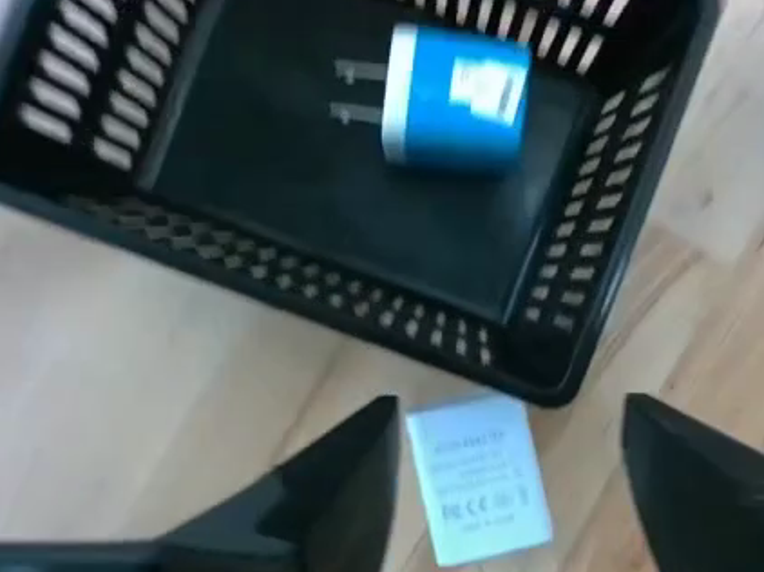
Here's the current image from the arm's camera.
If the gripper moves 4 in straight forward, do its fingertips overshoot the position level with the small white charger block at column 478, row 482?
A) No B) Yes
B

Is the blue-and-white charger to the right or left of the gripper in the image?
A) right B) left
B

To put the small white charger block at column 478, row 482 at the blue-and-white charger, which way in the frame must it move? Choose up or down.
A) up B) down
A

